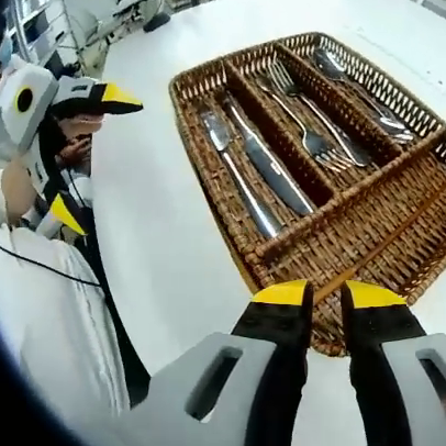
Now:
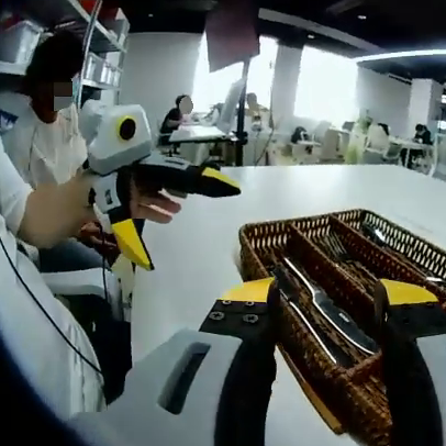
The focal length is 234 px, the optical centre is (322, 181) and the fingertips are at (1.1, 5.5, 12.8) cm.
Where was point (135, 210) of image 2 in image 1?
[71, 131]
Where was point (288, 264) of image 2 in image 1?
[227, 106]
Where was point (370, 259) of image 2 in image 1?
[318, 91]
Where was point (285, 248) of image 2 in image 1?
[225, 87]
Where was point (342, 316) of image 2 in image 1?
[273, 167]
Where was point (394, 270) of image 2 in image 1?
[343, 108]
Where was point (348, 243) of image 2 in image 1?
[296, 71]
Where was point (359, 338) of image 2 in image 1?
[290, 195]
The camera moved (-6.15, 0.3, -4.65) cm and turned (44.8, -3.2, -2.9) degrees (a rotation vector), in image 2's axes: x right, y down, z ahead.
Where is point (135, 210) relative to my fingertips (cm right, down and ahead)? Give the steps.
In image 1: (71, 131)
Lens distortion: too large to triangulate
Estimated depth ≈ 22.1 cm
Right of the camera ≈ -23.4 cm
Down from the camera ≈ 3.6 cm
From the fingertips = (right, down, depth) − fingertips = (-23.4, 3.6, 22.1) − (1.1, 5.5, 12.8) = (-24.5, -1.9, 9.3) cm
Between the fingers? no
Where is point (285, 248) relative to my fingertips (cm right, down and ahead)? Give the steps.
In image 1: (225, 87)
Lens distortion: too large to triangulate
Estimated depth ≈ 35.6 cm
Right of the camera ≈ -5.9 cm
Down from the camera ≈ 10.6 cm
From the fingertips = (right, down, depth) − fingertips = (-5.9, 10.6, 35.6) − (1.1, 5.5, 12.8) = (-7.0, 5.1, 22.8) cm
Between the fingers? no
